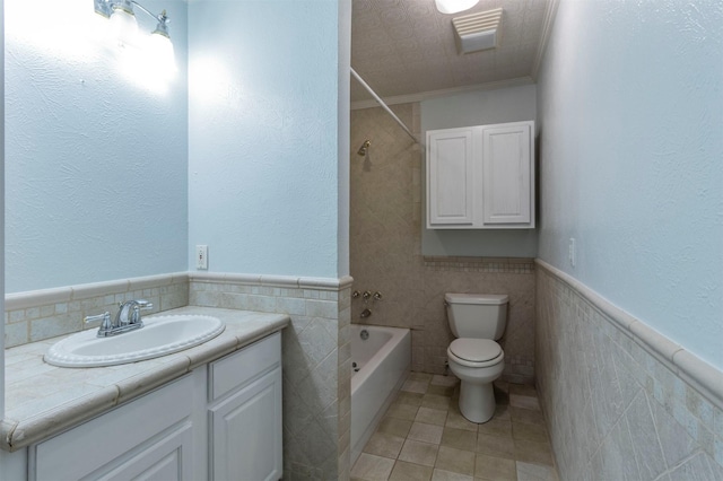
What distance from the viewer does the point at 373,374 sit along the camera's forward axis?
2.17m

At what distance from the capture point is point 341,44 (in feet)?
5.05

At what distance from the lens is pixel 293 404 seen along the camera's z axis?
5.21 ft

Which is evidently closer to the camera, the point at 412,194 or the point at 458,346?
the point at 458,346

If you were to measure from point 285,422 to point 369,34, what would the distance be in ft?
7.23

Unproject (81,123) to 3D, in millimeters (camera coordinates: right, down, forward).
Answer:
(-1037, -434, 1328)

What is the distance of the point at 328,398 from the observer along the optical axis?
153cm

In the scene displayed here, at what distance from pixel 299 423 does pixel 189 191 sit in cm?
123

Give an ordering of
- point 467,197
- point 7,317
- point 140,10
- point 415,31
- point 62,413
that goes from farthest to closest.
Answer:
point 467,197 → point 415,31 → point 140,10 → point 7,317 → point 62,413

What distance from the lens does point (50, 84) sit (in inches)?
48.8

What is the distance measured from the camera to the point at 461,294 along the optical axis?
2.90 metres

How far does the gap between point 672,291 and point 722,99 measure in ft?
1.12

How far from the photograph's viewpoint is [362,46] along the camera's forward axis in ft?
7.70

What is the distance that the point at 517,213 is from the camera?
8.37ft

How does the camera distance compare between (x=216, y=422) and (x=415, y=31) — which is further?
(x=415, y=31)

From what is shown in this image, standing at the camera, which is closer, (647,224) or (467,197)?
(647,224)

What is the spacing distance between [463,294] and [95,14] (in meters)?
2.73

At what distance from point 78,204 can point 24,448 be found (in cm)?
89

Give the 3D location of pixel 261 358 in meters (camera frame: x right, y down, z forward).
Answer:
(-0.40, 0.47, 1.43)

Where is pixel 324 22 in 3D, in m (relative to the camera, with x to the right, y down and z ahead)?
(-0.16, -0.93, 1.53)

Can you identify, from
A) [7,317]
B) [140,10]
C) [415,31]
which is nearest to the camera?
[7,317]

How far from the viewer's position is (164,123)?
166cm

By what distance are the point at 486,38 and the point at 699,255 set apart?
6.73 feet
